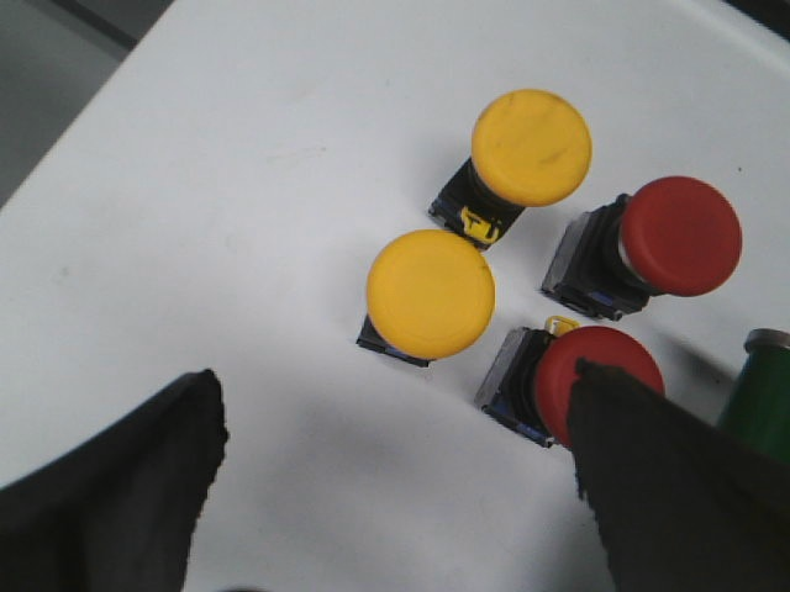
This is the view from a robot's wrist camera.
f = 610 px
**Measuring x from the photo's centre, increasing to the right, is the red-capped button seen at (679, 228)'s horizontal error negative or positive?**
Positive

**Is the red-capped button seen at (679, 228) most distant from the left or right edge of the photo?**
Left

